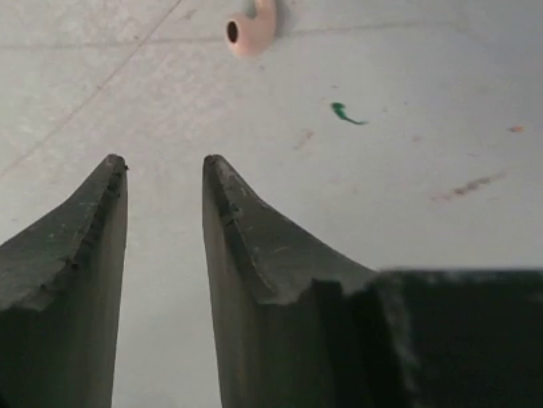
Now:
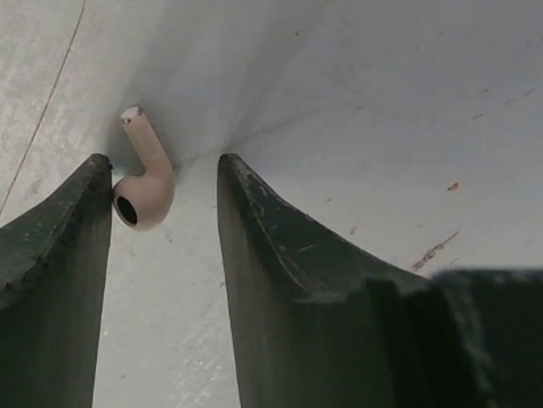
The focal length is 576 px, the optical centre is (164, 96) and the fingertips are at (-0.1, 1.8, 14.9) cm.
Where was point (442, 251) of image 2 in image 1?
[485, 185]
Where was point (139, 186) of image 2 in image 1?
[248, 23]
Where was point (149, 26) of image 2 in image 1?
out of view
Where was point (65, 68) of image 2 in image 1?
out of view
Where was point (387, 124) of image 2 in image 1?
[478, 53]
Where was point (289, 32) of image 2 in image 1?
out of view
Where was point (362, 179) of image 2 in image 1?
[440, 95]
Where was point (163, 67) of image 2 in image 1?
out of view
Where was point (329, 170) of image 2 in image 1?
[416, 77]
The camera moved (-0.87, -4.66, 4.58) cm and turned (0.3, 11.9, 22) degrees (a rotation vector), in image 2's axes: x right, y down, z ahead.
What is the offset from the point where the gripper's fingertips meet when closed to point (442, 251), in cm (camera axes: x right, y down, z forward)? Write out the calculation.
In image 1: (485, 185)
Lens distortion: small
Corrected for the turn = (485, 185) rotated by (-0.3, -11.9, -22) degrees = (354, 86)
Shift in y = 86 - 251 = -165 px
Pixels from centre = 86 - 96 = -10 px
Depth = (focal length · move down - pixels from centre · move ahead) / shift = (576 · (-4.66) - (-10) · 4.58) / (-165) = (-2684.16 - (-45.8)) / (-165) = -2638.36 / (-165) = 16.0 cm
Right of the camera = (x - centre x) · depth / focal length = (442 - 164) · 16.0 / 576 = 7.7 cm
Down from the camera = (y - centre y) · depth / focal length = (251 - 96) · 16.0 / 576 = 4.3 cm
From the fingertips = (right, down, depth) - fingertips = (7.7, 4.3, 16.0) - (-0.1, 1.8, 14.9) = (7.8, 2.5, 1.1) cm
Between the fingers? no
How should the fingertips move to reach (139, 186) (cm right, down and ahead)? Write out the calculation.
In image 1: (248, 23)
Lens distortion: small
Corrected for the turn = (248, 23) rotated by (-0.3, -11.9, -22) degrees = (98, 23)
Shift in y = 23 - 186 = -163 px
Pixels from centre = 23 - 96 = -73 px
Depth = (focal length · move down - pixels from centre · move ahead) / shift = (576 · (-4.66) - (-73) · 4.58) / (-163) = (-2684.16 - (-334.34)) / (-163) = -2349.82 / (-163) = 14.4 cm
Right of the camera = (x - centre x) · depth / focal length = (139 - 164) · 14.4 / 576 = -0.6 cm
Down from the camera = (y - centre y) · depth / focal length = (186 - 96) · 14.4 / 576 = 2.2 cm
From the fingertips = (right, down, depth) - fingertips = (-0.6, 2.2, 14.4) - (-0.1, 1.8, 14.9) = (-0.5, 0.4, -0.5) cm
Between the fingers? yes
